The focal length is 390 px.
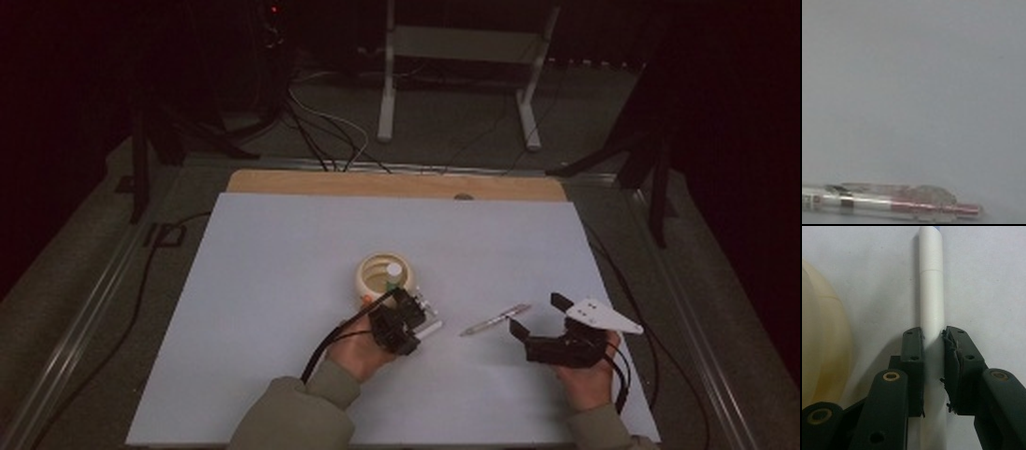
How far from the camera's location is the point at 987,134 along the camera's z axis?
0.719ft

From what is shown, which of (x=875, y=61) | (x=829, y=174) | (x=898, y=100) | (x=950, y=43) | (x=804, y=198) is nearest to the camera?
(x=804, y=198)

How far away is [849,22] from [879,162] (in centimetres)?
13.0

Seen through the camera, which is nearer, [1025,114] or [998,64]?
[1025,114]

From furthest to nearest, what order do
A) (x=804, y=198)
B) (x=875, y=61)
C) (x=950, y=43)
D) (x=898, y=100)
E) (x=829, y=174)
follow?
(x=950, y=43)
(x=875, y=61)
(x=898, y=100)
(x=829, y=174)
(x=804, y=198)

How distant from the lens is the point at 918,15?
0.975ft

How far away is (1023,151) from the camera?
0.214 m

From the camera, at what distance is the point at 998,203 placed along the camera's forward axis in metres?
0.190

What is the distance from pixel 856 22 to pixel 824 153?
12.5cm

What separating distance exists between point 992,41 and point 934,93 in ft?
0.233

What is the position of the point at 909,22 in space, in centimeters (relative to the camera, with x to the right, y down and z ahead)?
(-0.4, -6.6, 28.9)

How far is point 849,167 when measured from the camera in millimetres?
191

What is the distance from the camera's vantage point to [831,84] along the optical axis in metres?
0.232

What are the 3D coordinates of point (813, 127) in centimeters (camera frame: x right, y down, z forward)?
(-5.5, 0.9, 20.6)

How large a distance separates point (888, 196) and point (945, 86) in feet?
0.302

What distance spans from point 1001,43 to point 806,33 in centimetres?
13.4

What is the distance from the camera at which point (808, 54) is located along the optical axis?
25.0 cm

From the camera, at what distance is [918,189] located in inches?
7.06

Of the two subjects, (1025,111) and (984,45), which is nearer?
(1025,111)

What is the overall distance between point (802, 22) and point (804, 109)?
93 mm

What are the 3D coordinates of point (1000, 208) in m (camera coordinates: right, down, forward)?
(0.036, 0.042, 0.188)

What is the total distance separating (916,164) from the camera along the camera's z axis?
0.199 metres
